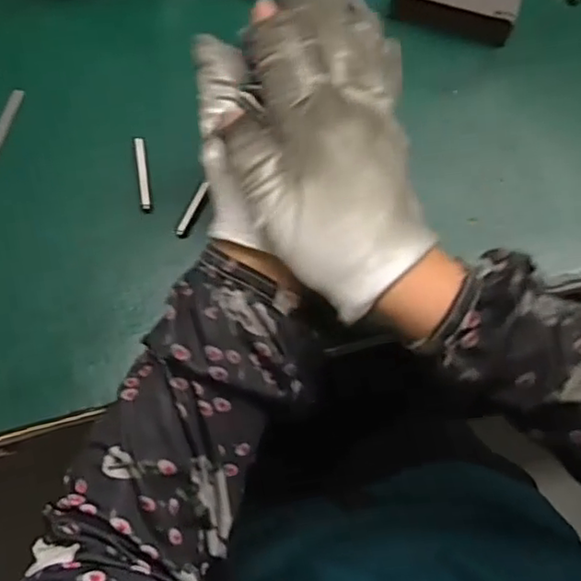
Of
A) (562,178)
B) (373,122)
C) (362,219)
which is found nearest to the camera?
(362,219)

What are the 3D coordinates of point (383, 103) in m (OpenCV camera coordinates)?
(0.046, -0.093, 0.314)

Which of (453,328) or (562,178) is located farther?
(562,178)

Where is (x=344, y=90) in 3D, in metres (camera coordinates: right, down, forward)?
(0.026, -0.095, 0.299)

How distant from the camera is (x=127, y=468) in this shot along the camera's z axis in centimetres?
29.4

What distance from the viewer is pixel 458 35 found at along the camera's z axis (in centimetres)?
42.9

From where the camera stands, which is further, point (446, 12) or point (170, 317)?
point (446, 12)

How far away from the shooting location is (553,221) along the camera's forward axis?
39.3 centimetres

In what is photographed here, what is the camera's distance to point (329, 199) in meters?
0.271

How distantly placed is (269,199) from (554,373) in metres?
0.142

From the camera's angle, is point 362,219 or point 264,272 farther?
point 264,272

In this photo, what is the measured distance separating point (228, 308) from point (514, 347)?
0.128m

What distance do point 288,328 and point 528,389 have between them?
0.113 m

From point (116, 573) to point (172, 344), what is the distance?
10.2cm

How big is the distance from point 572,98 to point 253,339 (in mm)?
278

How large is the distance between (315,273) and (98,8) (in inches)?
11.76

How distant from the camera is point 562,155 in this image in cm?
40.6

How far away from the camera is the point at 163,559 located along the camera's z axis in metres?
0.296

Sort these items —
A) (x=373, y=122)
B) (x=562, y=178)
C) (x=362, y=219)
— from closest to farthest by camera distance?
(x=362, y=219) < (x=373, y=122) < (x=562, y=178)

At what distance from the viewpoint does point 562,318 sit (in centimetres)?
27.9

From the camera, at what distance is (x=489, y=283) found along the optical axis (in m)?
0.279

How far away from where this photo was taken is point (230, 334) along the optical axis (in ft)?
0.985

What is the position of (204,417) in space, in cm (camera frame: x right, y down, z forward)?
(-4.1, 6.1, 30.3)
